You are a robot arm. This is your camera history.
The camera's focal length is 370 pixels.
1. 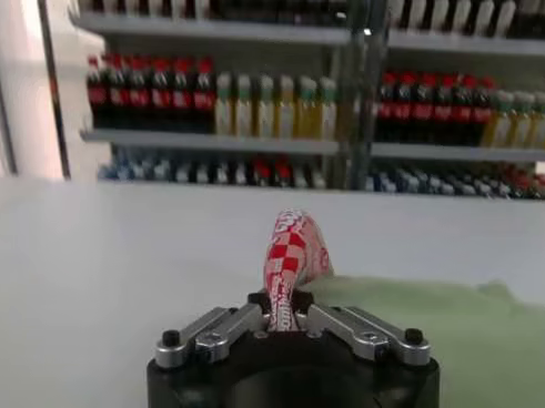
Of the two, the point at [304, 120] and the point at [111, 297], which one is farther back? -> That would be the point at [304, 120].
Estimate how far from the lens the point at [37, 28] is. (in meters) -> Depth: 1.63 metres.
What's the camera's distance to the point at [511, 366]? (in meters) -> The camera is 0.28 metres from the point at [511, 366].
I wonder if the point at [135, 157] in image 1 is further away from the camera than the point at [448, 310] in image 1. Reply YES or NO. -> YES
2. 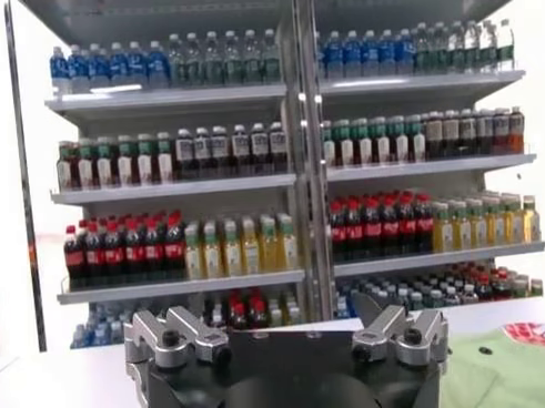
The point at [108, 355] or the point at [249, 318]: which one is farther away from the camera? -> I think the point at [249, 318].
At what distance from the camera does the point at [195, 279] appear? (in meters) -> Depth: 1.32 metres.
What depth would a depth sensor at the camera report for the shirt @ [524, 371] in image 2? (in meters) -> Somewhere near 0.39 metres.
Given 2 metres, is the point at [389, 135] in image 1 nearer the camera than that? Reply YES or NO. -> YES
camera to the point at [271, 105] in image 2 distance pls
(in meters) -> 1.50 metres.
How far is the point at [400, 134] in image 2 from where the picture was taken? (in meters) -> I'd say 1.45 metres.
